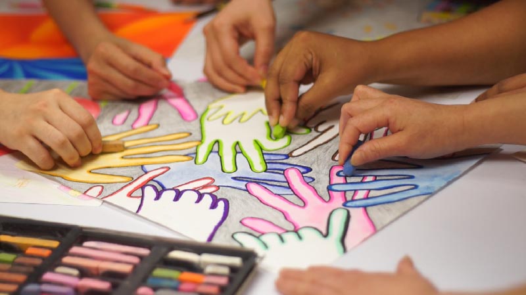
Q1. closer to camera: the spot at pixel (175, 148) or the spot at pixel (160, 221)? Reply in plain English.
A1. Checking the spot at pixel (175, 148) against the spot at pixel (160, 221), the one with less depth is the spot at pixel (160, 221).

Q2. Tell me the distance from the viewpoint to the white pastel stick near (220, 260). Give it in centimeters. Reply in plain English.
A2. The camera's distance to the white pastel stick near (220, 260) comes out to 70.7 cm.

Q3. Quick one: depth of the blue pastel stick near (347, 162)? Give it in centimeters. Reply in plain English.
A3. The depth of the blue pastel stick near (347, 162) is 83.6 cm.

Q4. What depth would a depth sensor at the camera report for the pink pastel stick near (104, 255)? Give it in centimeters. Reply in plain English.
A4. The pink pastel stick near (104, 255) is at a depth of 72.2 cm.

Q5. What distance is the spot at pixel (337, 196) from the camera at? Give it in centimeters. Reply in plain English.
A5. Along the camera's viewing axis, the spot at pixel (337, 196) is 80.4 cm out.

